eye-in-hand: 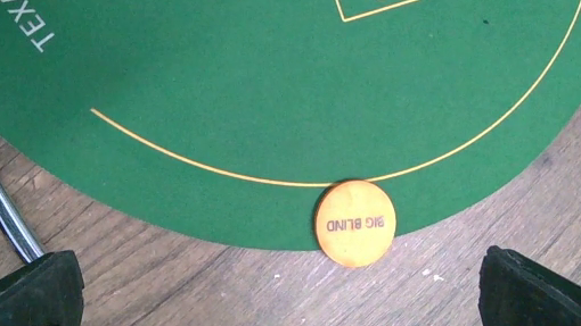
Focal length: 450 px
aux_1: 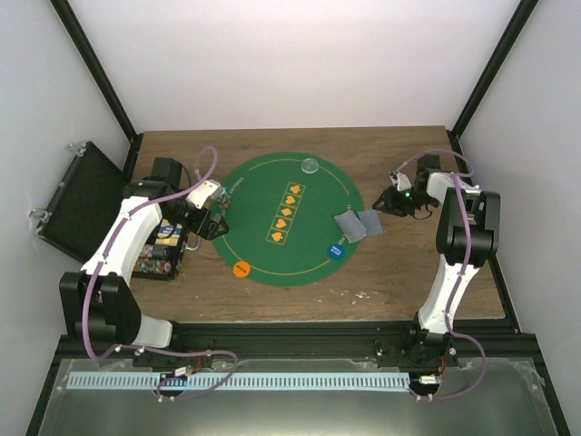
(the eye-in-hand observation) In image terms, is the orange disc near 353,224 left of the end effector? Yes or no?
No.
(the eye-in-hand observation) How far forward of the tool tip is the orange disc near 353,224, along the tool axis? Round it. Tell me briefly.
Approx. 13 cm.
